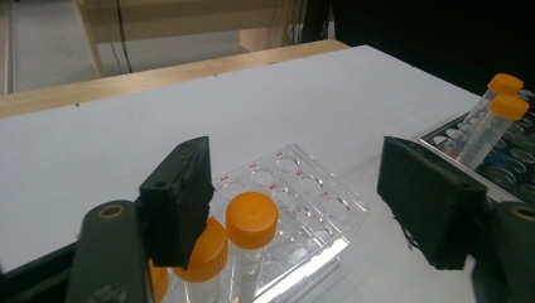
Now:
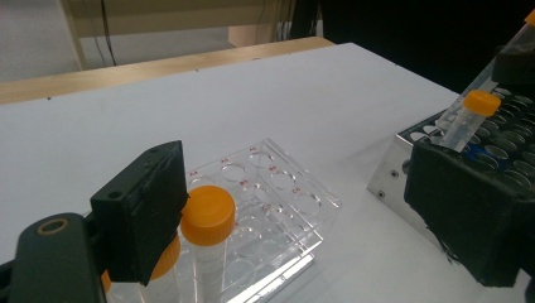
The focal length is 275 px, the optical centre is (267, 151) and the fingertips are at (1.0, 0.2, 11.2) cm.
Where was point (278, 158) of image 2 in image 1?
[304, 163]
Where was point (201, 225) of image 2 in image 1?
[245, 229]
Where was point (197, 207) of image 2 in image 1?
[242, 212]
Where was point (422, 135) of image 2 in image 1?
[444, 139]
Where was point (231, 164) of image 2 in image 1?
[259, 169]
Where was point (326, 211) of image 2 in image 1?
[354, 215]
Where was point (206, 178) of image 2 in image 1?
[235, 183]
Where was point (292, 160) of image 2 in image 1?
[318, 165]
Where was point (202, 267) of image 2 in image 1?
[242, 268]
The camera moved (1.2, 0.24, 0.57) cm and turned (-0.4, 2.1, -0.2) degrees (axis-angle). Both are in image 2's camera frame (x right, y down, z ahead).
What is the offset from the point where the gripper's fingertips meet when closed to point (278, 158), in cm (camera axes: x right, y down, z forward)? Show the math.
Same point in image 1: (304, 163)
Lens distortion: small
Without the rotation = (304, 163) rotated by (0.4, -2.1, 0.2) degrees = (294, 161)
Parallax in x = 294 − 278 = 16 px
Pixels from centre = 294 − 267 = 27 px
Depth = (focal length × move right − pixels from centre × move ahead) / parallax = (275 × 1.2 − 27 × 0.57) / 16 = (330 − 15.39) / 16 = 314.61 / 16 = 19.7 cm
Right of the camera = (x − centre x) × depth / focal length = (278 − 267) × 19.7 / 275 = 0.8 cm
Down from the camera = (y − centre y) × depth / focal length = (158 − 151) × 19.7 / 275 = 0.5 cm
Offset = (right, down, depth) − fingertips = (0.8, 0.5, 19.7) − (1.0, 0.2, 11.2) = (-0.2, 0.3, 8.5) cm
Is that point where the fingertips would close? no
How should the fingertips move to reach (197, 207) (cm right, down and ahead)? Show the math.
Same point in image 1: (242, 212)
Lens distortion: small
Without the rotation = (242, 212) rotated by (0.4, -2.1, 0.2) degrees = (232, 210)
Parallax in x = 232 − 197 = 35 px
Pixels from centre = 232 − 267 = -35 px
Depth = (focal length × move right − pixels from centre × move ahead) / parallax = (275 × 1.2 − (-35) × 0.57) / 35 = (330 − (-19.95)) / 35 = 349.95 / 35 = 10.0 cm
Right of the camera = (x − centre x) × depth / focal length = (197 − 267) × 10.0 / 275 = -2.5 cm
Down from the camera = (y − centre y) × depth / focal length = (207 − 151) × 10.0 / 275 = 2.0 cm
Offset = (right, down, depth) − fingertips = (-2.5, 2.0, 10.0) − (1.0, 0.2, 11.2) = (-3.5, 1.8, -1.2) cm
Is that point where the fingertips would close? maybe
